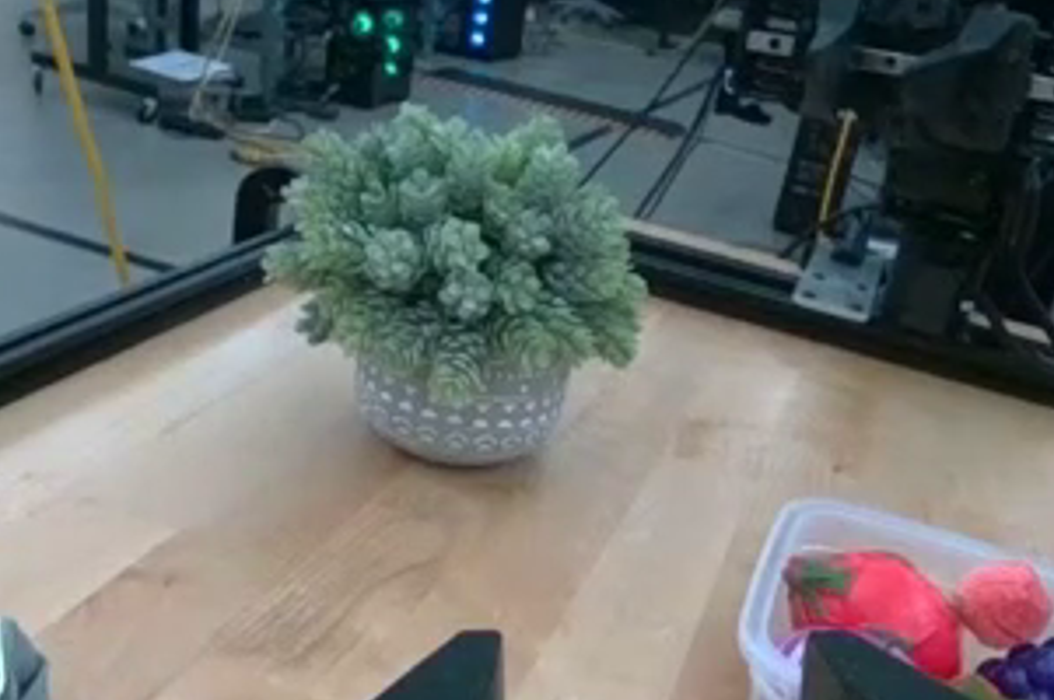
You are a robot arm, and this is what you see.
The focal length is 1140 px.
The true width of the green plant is 13.3 cm.
